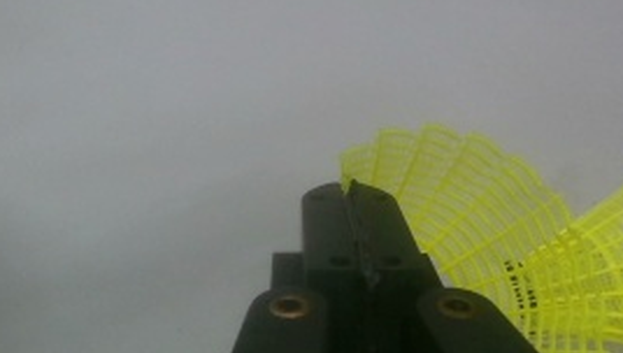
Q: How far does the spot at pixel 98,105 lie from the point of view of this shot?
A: 21.9 cm.
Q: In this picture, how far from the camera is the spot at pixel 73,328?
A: 16.0 cm.
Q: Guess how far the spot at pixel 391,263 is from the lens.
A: 8.5 cm.
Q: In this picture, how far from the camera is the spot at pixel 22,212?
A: 18.3 cm.
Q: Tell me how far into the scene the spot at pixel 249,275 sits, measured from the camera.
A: 18.0 cm.
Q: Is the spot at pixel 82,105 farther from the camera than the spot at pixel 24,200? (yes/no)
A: Yes.
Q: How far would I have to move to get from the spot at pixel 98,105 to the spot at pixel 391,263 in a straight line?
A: 17.7 cm.
